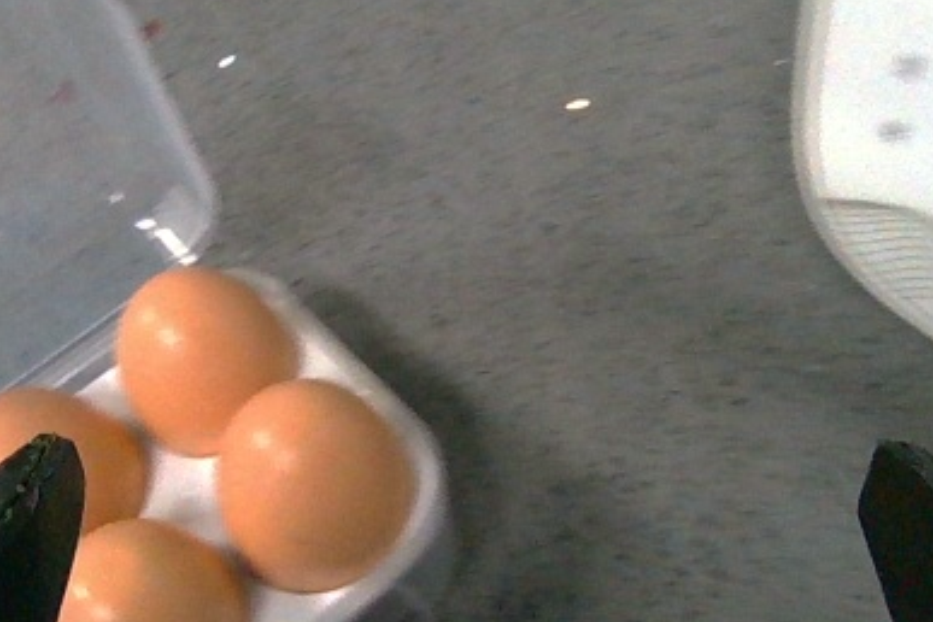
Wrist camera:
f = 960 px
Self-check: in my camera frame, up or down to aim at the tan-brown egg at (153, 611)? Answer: down
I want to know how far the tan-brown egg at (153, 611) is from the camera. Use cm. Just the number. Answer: 18.0
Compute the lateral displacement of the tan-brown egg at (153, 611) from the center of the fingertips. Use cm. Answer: left by 5.0
